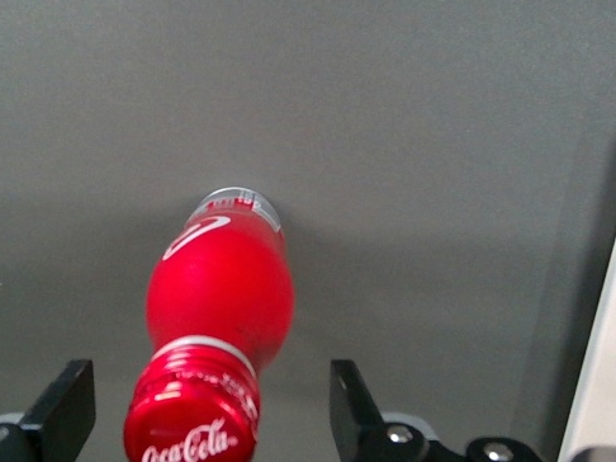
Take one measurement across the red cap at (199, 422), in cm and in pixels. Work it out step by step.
Physical span ≈ 2.6 cm
Opposite edges: (131, 402), (255, 439)
Span in pixels = √((255 − 131)² + (439 − 402)²) = 129 px
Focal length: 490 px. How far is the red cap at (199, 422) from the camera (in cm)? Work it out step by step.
Distance = focal length × physical span ÷ span in pixels = 490 × 2.6 ÷ 129 = 9.9 cm
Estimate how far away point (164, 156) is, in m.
0.272
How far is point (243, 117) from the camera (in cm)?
26.7
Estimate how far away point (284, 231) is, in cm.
27.8
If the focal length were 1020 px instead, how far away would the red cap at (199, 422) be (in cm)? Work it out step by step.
Distance = focal length × physical span ÷ span in pixels = 1020 × 2.6 ÷ 129 = 20.6 cm
